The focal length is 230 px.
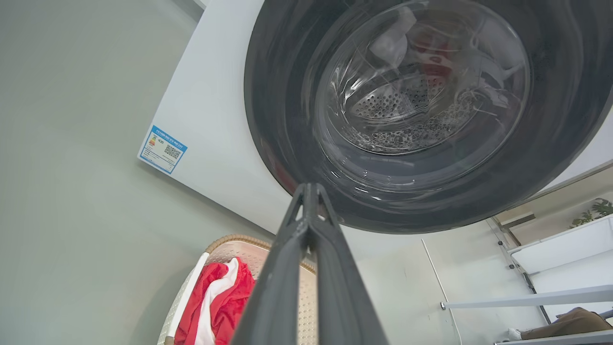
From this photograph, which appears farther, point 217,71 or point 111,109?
point 111,109

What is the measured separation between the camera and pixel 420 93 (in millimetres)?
383

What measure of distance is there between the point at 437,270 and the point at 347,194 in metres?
1.24

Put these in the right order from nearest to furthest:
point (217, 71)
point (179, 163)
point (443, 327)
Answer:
point (217, 71), point (179, 163), point (443, 327)

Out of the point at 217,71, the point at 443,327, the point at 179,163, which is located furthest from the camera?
the point at 443,327

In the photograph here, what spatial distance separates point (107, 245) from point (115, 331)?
141 mm

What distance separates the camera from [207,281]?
0.41 meters

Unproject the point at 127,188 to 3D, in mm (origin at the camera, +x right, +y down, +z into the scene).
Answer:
(-364, 9, 467)

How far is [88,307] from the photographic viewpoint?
33.6 centimetres

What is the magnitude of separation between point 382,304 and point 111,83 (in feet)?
3.58

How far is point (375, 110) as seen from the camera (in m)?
0.41

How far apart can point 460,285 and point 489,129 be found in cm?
149.2

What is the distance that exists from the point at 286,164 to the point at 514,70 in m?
0.35

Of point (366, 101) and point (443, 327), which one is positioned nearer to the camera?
point (366, 101)

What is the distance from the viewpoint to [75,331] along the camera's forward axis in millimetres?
312

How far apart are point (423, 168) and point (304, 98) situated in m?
0.27

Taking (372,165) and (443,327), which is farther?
(443,327)

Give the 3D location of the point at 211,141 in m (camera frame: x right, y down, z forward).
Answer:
(-0.181, -0.080, 0.448)

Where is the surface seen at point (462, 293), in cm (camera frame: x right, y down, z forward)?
(97.3, 69.0, 143.3)

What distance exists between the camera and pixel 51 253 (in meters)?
0.34

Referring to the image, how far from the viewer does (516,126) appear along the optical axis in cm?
33.9

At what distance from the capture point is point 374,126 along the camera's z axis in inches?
17.10

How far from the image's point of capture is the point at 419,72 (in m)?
0.36
